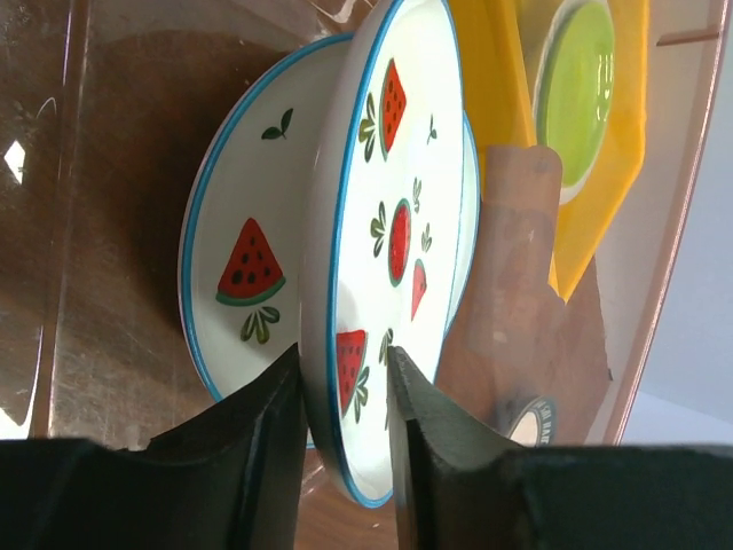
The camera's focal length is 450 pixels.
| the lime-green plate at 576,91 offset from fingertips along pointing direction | 29.9 centimetres |
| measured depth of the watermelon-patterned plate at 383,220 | 15.7 centimetres |
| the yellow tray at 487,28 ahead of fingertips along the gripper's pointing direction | 19.7 centimetres |
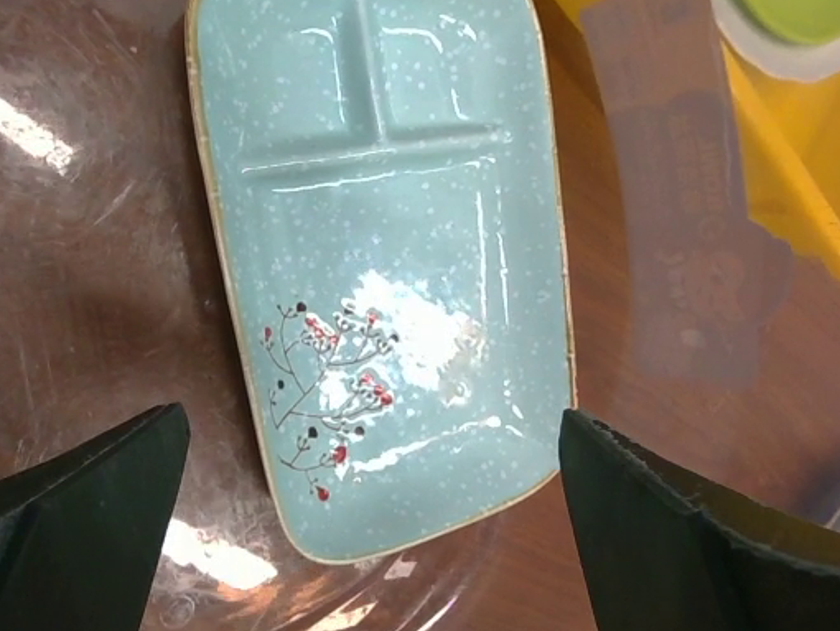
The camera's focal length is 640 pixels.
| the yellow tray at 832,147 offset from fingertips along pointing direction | 23.7 centimetres |
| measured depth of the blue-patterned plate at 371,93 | 23.4 centimetres |
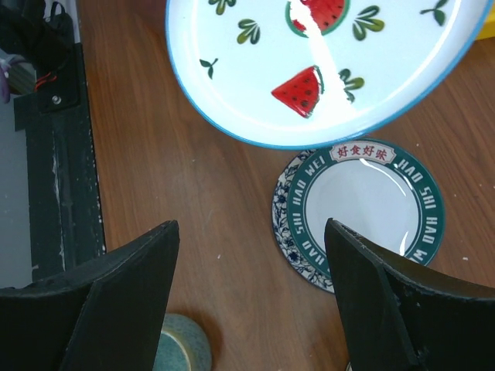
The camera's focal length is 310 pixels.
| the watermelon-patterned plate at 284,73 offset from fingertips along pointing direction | 10.5 centimetres |
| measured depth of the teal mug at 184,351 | 32.1 centimetres |
